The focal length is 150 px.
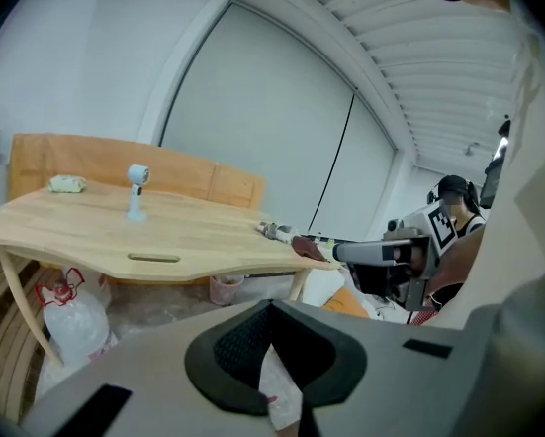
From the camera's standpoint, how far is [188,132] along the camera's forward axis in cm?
96.6

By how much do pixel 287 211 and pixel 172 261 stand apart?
1.450 meters

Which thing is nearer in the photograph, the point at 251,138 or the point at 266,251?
the point at 266,251

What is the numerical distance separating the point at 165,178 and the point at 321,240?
6.616 ft

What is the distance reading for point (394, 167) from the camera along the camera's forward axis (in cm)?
253.7

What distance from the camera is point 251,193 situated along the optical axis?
3.806 ft

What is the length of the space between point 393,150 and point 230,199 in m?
3.312

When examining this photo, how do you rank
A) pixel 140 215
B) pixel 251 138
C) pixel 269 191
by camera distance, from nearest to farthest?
pixel 140 215, pixel 251 138, pixel 269 191

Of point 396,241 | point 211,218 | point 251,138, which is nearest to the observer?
point 396,241

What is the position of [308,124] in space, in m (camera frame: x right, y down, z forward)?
(0.377, -0.992, 1.429)

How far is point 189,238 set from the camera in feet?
1.384

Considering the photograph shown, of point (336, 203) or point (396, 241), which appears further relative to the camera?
point (336, 203)

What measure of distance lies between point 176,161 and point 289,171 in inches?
41.52

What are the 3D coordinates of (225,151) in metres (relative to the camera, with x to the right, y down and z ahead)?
(-0.388, -0.562, 1.155)

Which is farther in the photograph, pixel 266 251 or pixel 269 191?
pixel 269 191

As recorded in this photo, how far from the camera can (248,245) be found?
520 mm

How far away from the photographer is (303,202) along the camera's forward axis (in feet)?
5.736

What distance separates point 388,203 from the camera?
2.608 metres

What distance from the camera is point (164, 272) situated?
25.7cm

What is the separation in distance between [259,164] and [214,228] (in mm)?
950

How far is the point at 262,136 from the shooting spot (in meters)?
1.263

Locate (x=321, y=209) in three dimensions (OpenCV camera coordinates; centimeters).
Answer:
(65.5, -12.1, 193.7)

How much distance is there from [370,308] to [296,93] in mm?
2143
